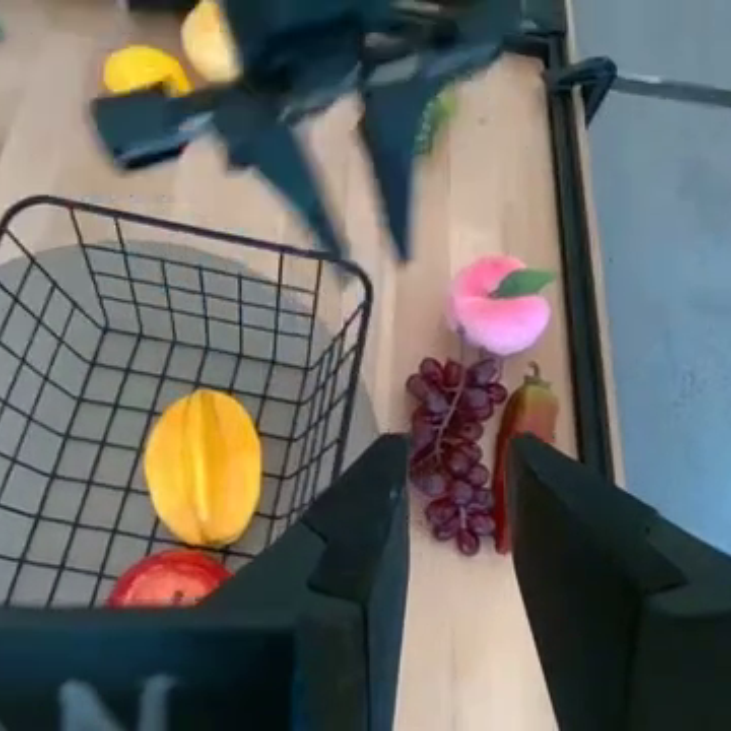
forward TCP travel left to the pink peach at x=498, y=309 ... 365 millimetres.
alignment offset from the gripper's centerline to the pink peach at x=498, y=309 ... 69 millimetres right, 74 millimetres down.
